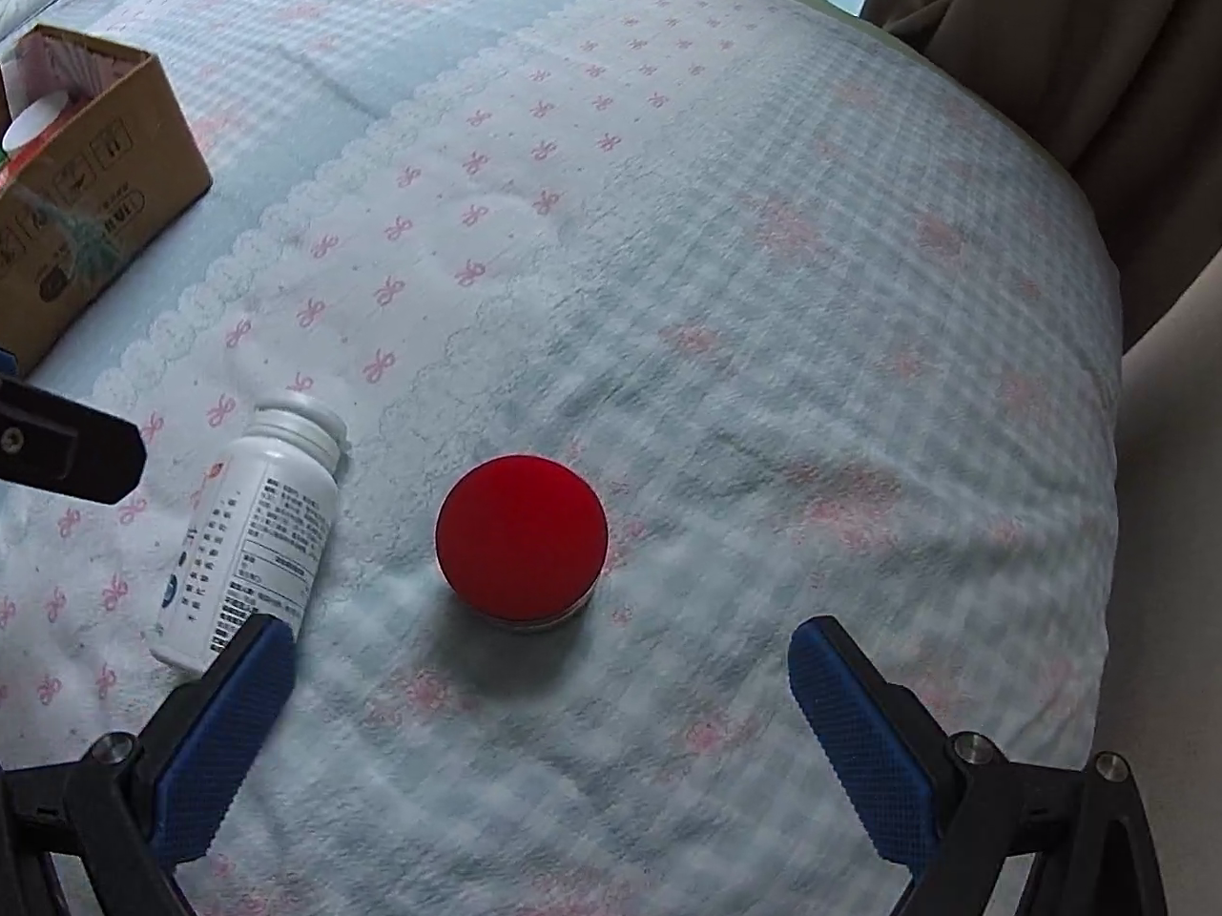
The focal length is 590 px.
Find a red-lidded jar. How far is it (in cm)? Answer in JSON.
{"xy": [522, 539], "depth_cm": 17.2}
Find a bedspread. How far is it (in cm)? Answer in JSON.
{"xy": [728, 280], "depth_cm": 25.6}
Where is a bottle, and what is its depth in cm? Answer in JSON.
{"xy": [255, 533], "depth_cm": 16.9}
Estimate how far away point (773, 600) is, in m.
0.198
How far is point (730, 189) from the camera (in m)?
0.281
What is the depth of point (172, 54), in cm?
35.4
